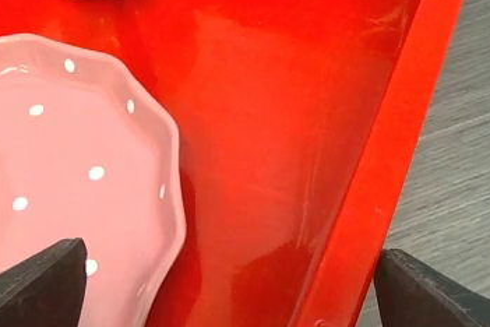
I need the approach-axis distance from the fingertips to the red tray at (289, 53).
146 millimeters
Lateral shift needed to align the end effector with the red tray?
Right 28 millimeters
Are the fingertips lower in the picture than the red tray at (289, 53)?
Yes
